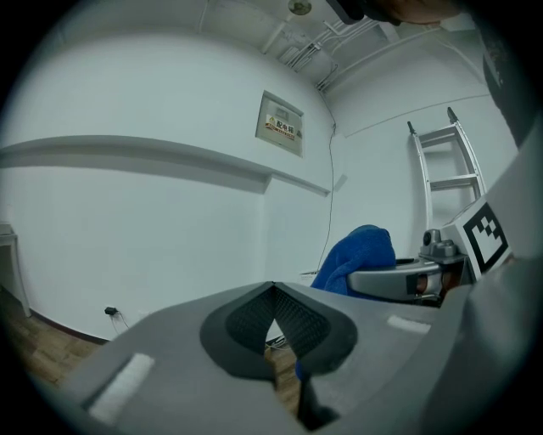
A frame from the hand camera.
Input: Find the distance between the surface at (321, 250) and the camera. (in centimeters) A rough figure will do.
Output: 115
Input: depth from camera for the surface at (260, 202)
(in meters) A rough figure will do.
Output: 0.96
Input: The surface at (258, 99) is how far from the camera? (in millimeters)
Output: 754
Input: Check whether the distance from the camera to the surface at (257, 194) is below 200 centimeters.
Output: yep
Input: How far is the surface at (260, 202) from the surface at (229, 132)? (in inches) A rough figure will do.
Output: 21
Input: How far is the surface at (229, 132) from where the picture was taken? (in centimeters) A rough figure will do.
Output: 67
